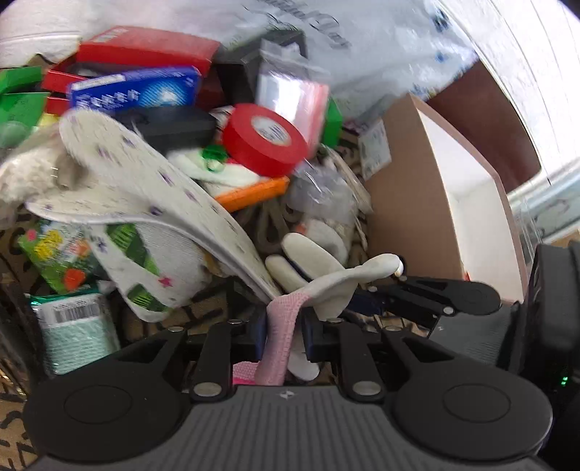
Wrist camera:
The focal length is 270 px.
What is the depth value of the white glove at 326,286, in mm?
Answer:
143mm.
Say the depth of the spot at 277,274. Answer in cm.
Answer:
19cm.
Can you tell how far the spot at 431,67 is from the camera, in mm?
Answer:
266mm.
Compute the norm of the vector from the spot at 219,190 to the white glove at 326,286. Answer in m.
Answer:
0.11m.
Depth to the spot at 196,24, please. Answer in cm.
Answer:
22cm.
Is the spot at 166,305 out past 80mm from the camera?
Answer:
Yes.
